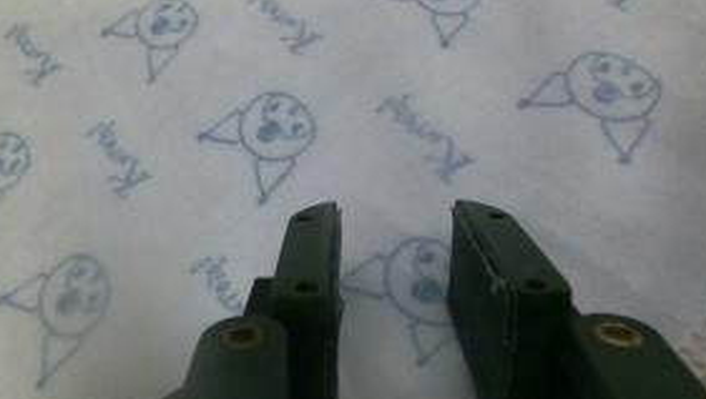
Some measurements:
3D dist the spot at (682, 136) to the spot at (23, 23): 20 cm
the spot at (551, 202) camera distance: 12 cm
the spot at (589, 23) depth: 14 cm
